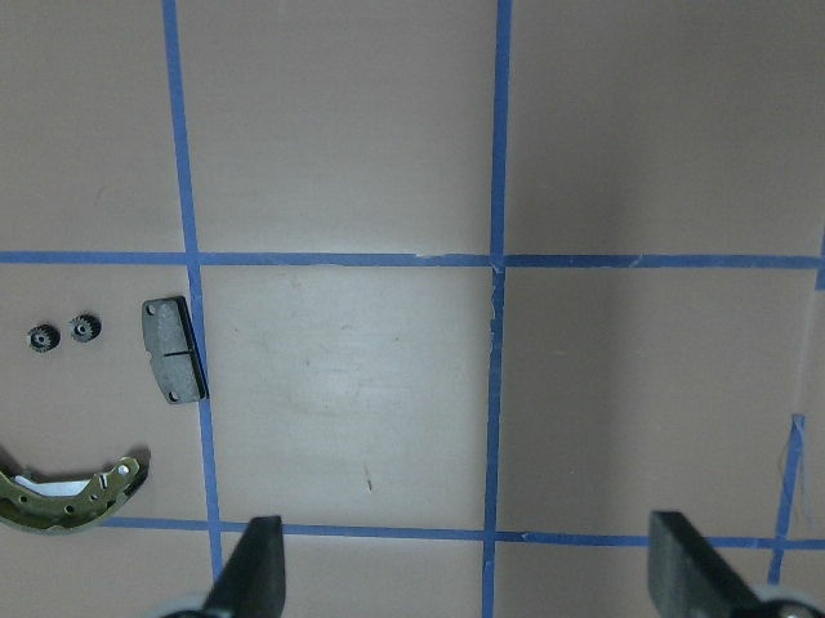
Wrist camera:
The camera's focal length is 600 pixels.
Please report the left/right offset of the gears located at column 85, row 330 from the gripper. Measure in cm.
left: 28.5 centimetres
Give the vertical distance between the gripper's pointing direction and the gears located at column 85, row 330 in the hand-mounted camera view. Measure in cm.
up: 0.5 centimetres
How much more forward travel do the fingers need to be level with the gears located at column 85, row 330 in cm?
approximately 32.8 centimetres
